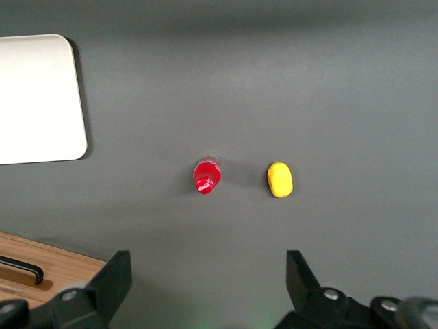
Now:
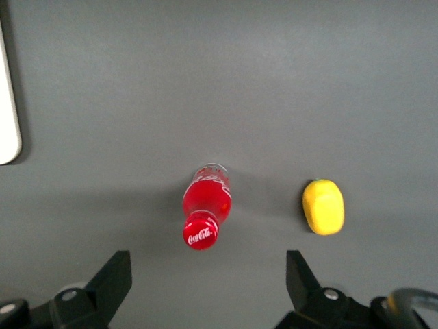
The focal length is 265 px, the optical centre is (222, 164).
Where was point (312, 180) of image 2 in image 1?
[272, 163]
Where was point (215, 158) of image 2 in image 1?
[211, 151]
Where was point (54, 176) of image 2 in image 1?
[108, 166]
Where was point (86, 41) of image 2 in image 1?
[128, 80]
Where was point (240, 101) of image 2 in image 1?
[225, 115]
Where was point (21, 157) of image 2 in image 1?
[86, 154]
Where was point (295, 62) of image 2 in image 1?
[259, 90]
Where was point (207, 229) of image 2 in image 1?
[208, 183]
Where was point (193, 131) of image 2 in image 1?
[196, 135]
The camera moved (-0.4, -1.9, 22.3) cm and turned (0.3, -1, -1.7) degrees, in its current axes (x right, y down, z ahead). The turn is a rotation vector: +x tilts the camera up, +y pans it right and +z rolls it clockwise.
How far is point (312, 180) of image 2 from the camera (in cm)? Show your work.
Same point in image 1: (272, 163)
Lens distortion: small
Without the rotation = (272, 163) rotated by (-0.3, 1, 1.7) degrees = (277, 166)
Shift in x = 277 - 312 = -35 px
Pixels from centre = 277 - 222 = 55 px
Depth = (focal length · move right - pixels from centre · move ahead) / shift = (265 · (-0.4) - 55 · 22.3) / (-35) = (-106 - 1226.5) / (-35) = -1332.5 / (-35) = 38.1 cm
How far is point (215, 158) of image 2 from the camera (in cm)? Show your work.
Same point in image 1: (211, 151)
Lens distortion: small
Without the rotation = (211, 151) rotated by (-0.3, 1, 1.7) degrees = (216, 152)
Shift in y = 152 - 158 = -6 px, too small to triangulate
Depth by eye ≈ 38.4 cm
